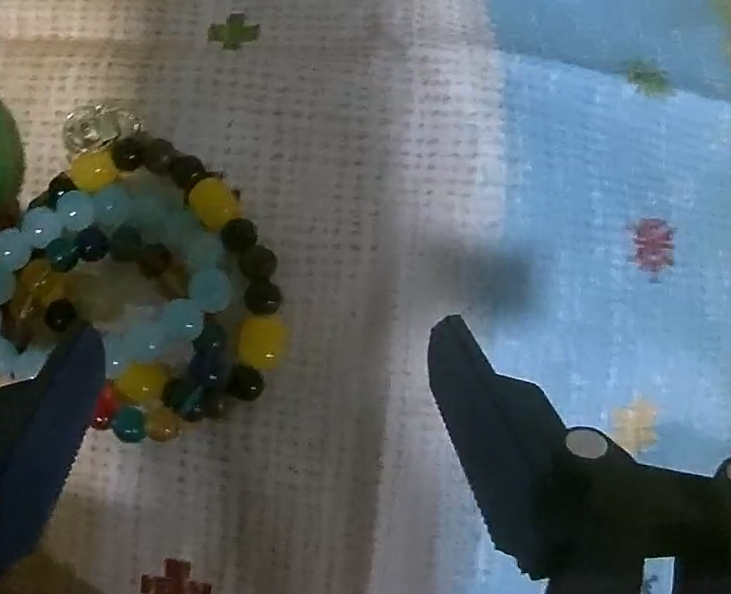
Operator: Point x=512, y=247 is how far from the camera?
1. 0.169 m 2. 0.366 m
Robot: 1. 0.169 m
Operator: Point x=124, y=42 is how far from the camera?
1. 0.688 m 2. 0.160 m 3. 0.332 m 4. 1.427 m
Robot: 2. 0.160 m
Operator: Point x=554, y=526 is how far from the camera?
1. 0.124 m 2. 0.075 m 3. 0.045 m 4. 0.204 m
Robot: 2. 0.075 m
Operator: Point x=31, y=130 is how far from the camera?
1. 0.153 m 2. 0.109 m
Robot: 1. 0.153 m
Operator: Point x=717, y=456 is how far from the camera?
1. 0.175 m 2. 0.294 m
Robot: 1. 0.175 m
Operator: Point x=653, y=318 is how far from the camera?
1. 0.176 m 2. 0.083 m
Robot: 1. 0.176 m
